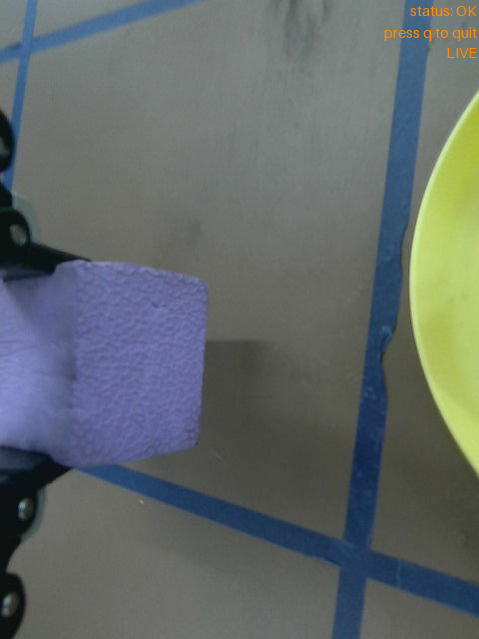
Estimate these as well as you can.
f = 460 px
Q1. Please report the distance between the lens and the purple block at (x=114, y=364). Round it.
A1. 0.13 m

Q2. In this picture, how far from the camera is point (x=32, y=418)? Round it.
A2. 0.13 m

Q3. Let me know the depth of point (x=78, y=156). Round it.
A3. 0.26 m

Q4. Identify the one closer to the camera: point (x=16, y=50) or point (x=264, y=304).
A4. Point (x=264, y=304)

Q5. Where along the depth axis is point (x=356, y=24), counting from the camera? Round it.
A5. 0.18 m

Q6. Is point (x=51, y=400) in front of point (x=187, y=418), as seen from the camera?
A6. Yes

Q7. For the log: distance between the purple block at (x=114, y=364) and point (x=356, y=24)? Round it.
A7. 0.16 m

